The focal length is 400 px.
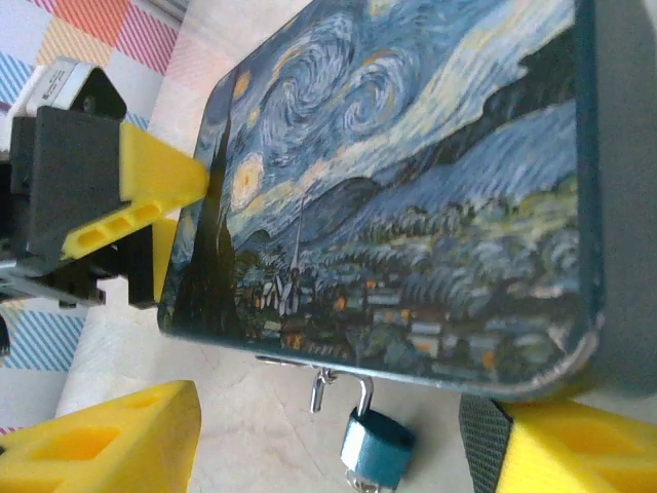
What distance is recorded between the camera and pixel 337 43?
5.11 inches

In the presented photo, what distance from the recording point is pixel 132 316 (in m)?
0.438

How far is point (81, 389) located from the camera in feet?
1.675

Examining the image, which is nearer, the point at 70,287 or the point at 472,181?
the point at 472,181

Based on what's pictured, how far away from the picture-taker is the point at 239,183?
0.516ft

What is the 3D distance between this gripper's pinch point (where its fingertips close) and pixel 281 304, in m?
0.033

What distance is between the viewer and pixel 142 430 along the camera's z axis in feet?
0.224

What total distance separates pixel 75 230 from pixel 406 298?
128mm

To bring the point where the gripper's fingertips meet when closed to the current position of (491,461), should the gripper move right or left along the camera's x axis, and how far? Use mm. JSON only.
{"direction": "right", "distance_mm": 31}

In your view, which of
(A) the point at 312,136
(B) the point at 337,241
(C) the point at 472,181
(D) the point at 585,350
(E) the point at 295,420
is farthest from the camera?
(E) the point at 295,420

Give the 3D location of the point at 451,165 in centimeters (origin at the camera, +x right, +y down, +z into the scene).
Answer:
(2.6, -1.7, 8.4)

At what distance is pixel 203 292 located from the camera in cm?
15.7

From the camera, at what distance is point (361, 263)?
3.78 inches

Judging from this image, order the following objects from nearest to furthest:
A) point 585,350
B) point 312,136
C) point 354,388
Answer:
point 585,350 < point 312,136 < point 354,388

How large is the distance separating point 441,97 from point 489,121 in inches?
0.62

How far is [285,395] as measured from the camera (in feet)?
0.711

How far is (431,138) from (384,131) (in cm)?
1.6

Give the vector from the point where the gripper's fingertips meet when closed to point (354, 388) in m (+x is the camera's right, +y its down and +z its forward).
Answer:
(0.013, 0.029, 0.091)

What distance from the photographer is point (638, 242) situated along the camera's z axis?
2.66 inches

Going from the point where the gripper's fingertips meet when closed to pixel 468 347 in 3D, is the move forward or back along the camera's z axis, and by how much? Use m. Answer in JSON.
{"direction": "back", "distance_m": 0.023}

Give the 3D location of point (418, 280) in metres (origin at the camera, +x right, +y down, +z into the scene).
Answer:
(0.019, 0.007, 0.082)

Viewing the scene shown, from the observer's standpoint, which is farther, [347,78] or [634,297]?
[347,78]

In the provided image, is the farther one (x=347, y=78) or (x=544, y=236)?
(x=347, y=78)

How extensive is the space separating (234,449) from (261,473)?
0.030 m

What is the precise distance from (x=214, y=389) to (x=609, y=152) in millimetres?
264

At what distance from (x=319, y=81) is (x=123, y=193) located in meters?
0.084

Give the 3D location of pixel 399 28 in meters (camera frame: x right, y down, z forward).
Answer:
(0.021, -0.059, 0.108)
